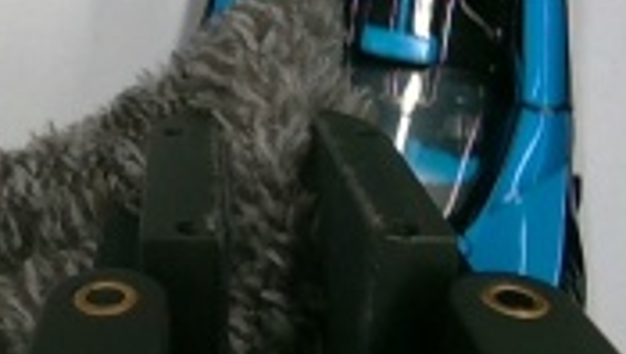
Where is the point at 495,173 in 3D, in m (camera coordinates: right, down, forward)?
(0.028, -0.001, 0.129)

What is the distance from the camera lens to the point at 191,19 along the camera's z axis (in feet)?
0.518

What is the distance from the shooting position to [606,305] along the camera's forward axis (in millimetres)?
152

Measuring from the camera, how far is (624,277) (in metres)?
0.155

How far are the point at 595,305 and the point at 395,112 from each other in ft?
0.195

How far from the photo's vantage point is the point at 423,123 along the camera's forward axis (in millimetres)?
124

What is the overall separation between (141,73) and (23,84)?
0.078 ft

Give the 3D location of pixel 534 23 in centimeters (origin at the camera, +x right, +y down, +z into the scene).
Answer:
(3.7, -2.7, 13.9)

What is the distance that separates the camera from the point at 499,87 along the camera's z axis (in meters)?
0.136

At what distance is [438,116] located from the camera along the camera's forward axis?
12.9cm

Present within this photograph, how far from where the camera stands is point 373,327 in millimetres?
70

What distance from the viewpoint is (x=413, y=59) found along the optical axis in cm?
11.8

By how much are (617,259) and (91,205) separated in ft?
0.346

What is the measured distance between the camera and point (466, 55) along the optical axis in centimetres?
13.4

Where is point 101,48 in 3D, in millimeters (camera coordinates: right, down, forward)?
(-43, -26, 152)
